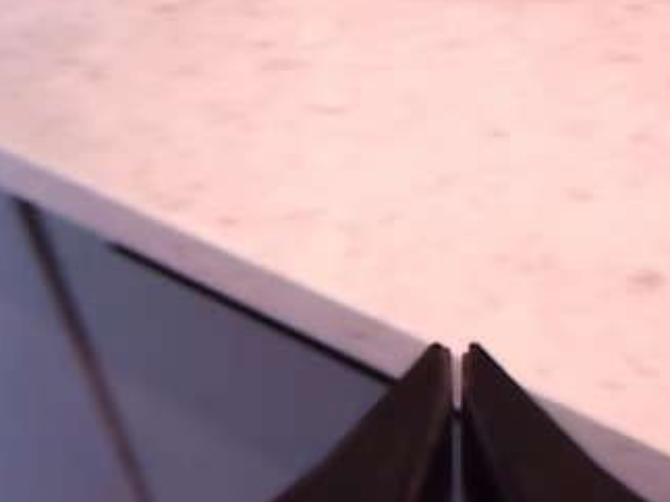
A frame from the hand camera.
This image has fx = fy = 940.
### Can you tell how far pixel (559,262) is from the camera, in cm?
Roughly 21.6 cm.

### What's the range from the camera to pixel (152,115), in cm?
Roughly 28.4 cm.

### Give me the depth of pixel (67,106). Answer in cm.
Roughly 29.3 cm.

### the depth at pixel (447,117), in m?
Roughly 0.266 m.

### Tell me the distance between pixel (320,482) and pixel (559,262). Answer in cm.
Roughly 13.4 cm.

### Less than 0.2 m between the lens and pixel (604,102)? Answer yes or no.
No.

